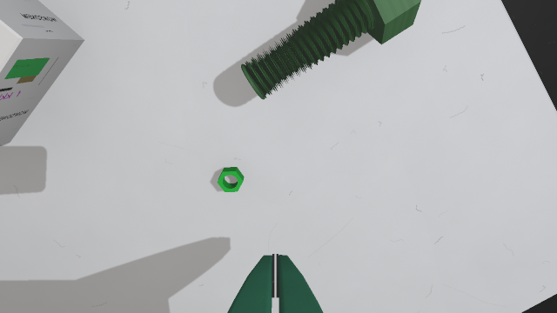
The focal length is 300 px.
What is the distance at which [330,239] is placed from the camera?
19.4 cm

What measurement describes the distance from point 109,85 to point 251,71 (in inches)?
3.14

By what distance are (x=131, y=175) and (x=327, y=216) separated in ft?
0.392

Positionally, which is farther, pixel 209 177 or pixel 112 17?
pixel 209 177

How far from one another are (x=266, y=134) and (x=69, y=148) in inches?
4.36

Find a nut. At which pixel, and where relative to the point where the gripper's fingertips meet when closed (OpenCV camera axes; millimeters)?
[227,185], offset (-28, -35, 26)

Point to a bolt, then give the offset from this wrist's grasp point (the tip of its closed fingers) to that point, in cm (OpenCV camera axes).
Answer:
(329, 37), offset (2.3, -10.3, -1.8)

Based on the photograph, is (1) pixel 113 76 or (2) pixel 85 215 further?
(2) pixel 85 215

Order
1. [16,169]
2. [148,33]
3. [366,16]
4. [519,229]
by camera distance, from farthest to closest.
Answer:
[519,229] → [16,169] → [148,33] → [366,16]

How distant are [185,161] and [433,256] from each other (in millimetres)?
171

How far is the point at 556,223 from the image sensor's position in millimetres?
194

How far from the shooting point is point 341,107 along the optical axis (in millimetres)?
165

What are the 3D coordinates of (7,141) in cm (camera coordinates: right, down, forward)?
(-14.6, -0.8, 16.3)

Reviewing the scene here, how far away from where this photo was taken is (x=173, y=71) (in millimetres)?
156

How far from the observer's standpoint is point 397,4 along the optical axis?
0.119 metres

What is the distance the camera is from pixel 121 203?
7.15 inches

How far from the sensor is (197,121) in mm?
165

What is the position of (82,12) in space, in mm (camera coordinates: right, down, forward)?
(-95, -70, 146)

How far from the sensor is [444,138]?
172 millimetres
